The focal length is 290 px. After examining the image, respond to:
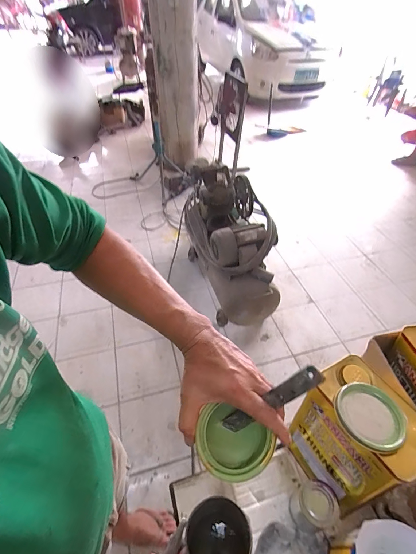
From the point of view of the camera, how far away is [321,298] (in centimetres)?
185.5

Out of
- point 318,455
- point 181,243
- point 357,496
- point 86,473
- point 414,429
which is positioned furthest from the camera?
point 181,243

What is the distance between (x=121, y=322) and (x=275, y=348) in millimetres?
906

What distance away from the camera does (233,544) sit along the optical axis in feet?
1.317

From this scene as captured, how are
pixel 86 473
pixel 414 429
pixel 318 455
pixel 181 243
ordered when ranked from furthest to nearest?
pixel 181 243 > pixel 318 455 > pixel 414 429 > pixel 86 473

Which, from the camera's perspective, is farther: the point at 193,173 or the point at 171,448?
the point at 193,173

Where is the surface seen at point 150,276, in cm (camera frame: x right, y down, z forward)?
(-8.0, -0.1, 40.7)

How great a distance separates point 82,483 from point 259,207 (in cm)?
153.6

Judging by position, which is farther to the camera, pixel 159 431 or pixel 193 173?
pixel 193 173

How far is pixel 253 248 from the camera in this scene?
1347 millimetres

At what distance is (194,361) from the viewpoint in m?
0.375

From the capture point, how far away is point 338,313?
1.779 meters

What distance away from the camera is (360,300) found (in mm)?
1831

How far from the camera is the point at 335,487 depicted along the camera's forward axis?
50.4 centimetres

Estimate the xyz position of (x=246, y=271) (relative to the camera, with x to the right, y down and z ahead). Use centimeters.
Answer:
(18.1, -2.7, 137.3)

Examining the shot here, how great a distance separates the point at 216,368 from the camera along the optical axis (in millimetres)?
367

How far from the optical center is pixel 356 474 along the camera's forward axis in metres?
0.439

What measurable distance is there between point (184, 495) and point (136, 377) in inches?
38.24

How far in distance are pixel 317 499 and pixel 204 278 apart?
1.682 m

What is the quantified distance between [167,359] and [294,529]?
1.060 meters

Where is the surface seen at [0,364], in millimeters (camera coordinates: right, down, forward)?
(-160, 67, 226)

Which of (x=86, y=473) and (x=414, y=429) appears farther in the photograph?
(x=414, y=429)

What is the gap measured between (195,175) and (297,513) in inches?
62.00
